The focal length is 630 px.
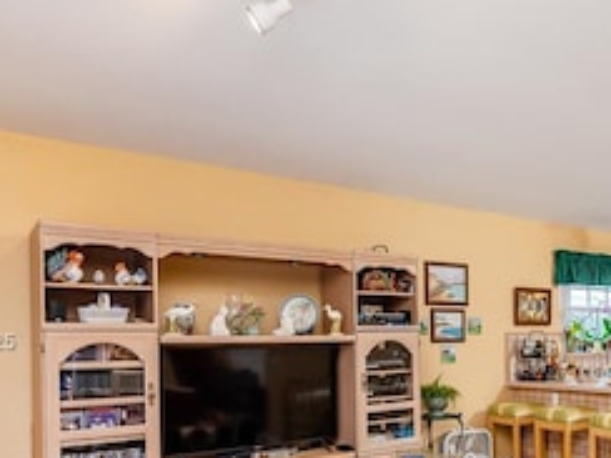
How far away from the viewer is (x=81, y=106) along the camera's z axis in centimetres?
389

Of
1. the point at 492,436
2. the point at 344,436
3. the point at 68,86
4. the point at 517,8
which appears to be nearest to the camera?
the point at 517,8

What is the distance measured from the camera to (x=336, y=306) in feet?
15.1

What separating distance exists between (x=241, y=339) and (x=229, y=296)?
1.44ft

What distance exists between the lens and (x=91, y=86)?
146 inches

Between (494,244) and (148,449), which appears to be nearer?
(148,449)

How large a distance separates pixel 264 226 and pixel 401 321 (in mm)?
1165

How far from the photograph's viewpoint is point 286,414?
4.29m

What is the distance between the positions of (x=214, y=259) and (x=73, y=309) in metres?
0.86

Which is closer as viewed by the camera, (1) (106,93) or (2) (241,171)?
(1) (106,93)

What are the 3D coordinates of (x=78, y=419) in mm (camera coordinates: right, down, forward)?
(-1145, 1057, 3745)

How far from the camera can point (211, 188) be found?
456 centimetres

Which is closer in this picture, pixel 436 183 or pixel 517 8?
pixel 517 8

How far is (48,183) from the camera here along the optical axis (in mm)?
4195

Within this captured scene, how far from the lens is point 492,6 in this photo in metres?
3.05

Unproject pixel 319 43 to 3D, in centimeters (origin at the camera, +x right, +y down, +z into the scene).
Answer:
(12, -86, 336)

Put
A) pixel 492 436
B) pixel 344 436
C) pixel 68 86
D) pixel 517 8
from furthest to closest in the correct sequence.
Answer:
pixel 492 436
pixel 344 436
pixel 68 86
pixel 517 8

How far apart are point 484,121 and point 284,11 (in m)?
1.82

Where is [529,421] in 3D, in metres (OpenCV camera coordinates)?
(1.82, 1.58, 4.75)

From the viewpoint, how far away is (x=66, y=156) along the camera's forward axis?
14.0 feet

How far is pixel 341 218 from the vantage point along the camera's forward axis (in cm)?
492

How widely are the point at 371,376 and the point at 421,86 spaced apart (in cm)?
203

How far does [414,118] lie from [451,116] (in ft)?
0.77
